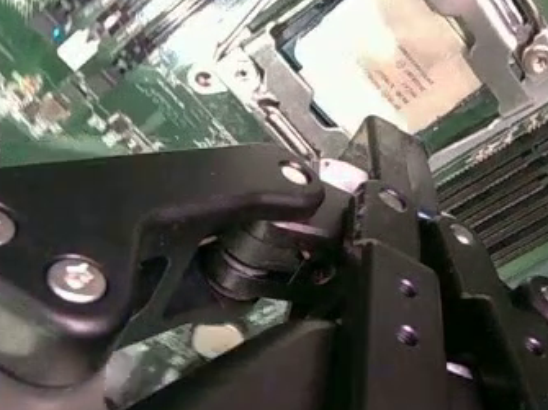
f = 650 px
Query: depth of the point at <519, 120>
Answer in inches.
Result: That's 7.4 inches.
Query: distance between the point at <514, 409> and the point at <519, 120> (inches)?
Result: It comes to 4.9 inches.
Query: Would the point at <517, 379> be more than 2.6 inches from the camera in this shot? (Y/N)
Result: Y
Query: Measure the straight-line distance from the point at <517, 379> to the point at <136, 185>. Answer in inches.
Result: Approximately 2.3 inches.
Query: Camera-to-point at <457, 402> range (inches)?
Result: About 3.5 inches from the camera.
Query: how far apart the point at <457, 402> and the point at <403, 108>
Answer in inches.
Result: It comes to 4.4 inches.
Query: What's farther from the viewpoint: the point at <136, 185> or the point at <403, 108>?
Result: That's the point at <403, 108>.
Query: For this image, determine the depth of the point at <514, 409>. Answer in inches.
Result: Maybe 3.3 inches.
